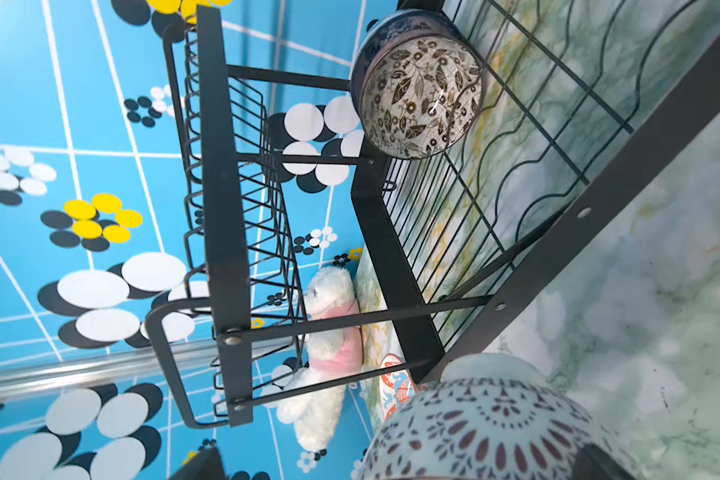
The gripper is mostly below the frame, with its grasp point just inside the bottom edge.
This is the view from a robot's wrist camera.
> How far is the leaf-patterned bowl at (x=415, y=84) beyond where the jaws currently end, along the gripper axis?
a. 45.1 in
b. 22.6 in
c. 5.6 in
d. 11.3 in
d
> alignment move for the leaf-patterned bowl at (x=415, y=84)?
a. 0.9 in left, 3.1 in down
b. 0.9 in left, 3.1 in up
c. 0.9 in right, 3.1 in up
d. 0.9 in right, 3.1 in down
c
